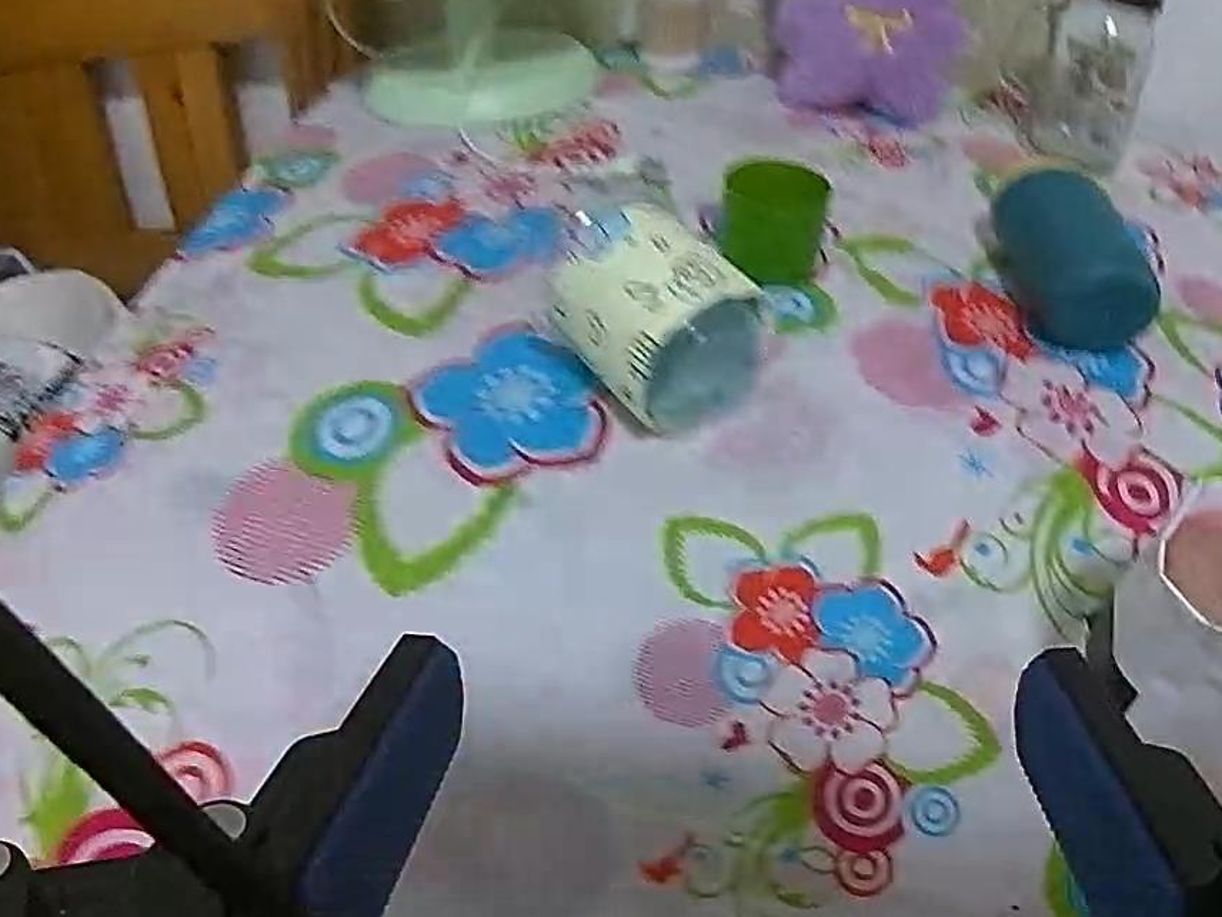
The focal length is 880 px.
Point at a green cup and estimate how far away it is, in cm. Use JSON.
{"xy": [774, 203], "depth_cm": 41.9}
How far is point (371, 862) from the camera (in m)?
0.077
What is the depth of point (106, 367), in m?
0.328
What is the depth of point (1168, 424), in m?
0.362
